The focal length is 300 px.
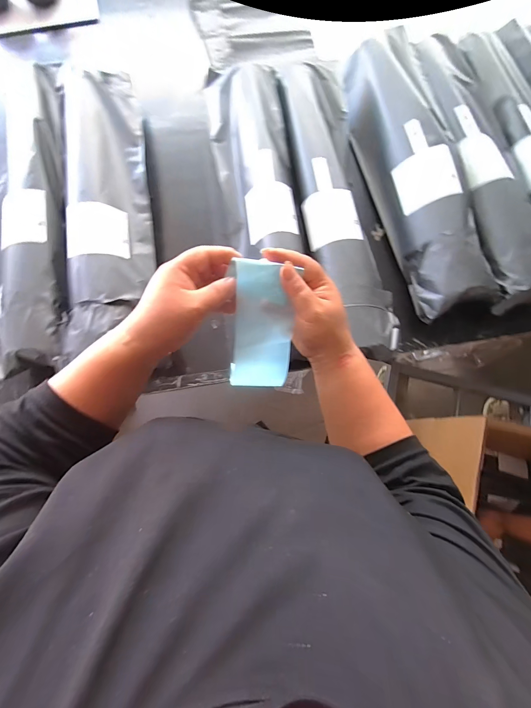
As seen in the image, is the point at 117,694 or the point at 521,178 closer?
the point at 117,694

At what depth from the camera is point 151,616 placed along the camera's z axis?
0.146 metres

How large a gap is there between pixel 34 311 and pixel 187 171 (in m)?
0.448

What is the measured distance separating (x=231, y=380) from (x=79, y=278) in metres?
0.321

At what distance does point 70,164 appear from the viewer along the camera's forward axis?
576mm

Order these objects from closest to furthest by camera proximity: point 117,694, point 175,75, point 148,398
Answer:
point 117,694, point 175,75, point 148,398

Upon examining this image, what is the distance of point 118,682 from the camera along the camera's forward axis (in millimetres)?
124

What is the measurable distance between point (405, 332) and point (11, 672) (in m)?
0.617

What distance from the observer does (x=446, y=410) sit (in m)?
1.461

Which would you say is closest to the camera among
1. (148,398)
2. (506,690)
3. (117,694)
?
(117,694)

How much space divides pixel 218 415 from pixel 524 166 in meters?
1.290

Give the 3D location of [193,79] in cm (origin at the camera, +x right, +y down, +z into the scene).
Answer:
(-17.2, -65.8, 71.9)

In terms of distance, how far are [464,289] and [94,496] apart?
1.889 ft

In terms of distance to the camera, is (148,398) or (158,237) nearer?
(158,237)

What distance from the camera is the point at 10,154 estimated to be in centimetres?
57.0

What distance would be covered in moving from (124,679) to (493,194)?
2.537ft

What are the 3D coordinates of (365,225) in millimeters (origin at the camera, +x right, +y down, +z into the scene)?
(210, -270, 632)

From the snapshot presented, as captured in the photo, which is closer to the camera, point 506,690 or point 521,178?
point 506,690

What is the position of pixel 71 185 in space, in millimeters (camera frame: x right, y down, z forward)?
(-364, -317, 564)

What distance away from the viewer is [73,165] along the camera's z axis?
1.890ft

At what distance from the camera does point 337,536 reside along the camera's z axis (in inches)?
8.00

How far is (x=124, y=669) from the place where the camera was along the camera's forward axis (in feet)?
0.419

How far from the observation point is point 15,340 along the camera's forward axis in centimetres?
48.7
